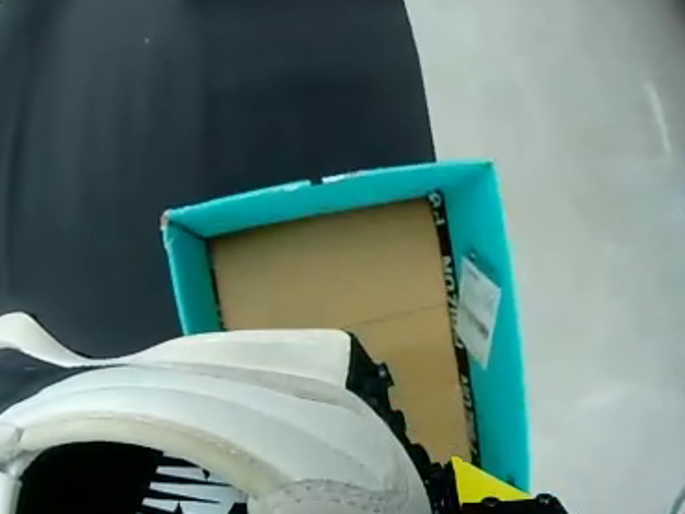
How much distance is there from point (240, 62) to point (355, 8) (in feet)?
0.581

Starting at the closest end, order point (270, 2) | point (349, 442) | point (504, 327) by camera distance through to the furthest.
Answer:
point (349, 442) → point (504, 327) → point (270, 2)

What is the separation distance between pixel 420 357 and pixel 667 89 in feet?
7.857

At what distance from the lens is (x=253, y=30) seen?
1.507 feet

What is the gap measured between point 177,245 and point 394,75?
1.164ft

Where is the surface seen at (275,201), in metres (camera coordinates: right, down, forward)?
(-0.059, -0.049, 0.338)

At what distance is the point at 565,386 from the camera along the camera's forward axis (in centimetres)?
137.8

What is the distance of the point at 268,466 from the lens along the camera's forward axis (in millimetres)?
63

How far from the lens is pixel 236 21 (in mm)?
456

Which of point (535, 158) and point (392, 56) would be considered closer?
point (392, 56)

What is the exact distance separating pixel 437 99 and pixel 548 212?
61.8cm

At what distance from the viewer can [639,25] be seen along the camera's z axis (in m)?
1.586

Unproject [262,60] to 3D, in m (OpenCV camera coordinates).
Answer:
(-0.113, -0.256, 0.460)

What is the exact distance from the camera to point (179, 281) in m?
0.291

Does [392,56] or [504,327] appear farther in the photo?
[392,56]

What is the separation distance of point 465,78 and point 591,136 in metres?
0.650

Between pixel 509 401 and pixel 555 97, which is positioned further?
pixel 555 97

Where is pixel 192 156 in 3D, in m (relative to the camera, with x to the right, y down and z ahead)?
(-0.184, -0.124, 0.442)

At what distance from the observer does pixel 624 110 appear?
1.506m

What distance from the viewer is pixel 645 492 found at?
1.454 m

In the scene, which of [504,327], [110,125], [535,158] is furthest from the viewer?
[535,158]

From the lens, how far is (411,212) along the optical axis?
473mm

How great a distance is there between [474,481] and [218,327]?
1.175 feet
